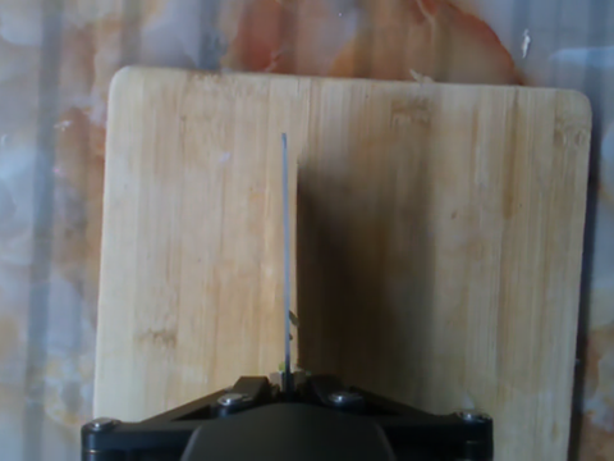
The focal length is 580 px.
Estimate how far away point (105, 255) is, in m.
0.28
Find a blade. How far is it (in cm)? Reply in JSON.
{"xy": [285, 231], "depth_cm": 28.2}
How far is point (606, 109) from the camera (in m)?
0.30
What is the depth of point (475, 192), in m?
0.28
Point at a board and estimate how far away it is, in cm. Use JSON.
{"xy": [436, 256], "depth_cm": 28.5}
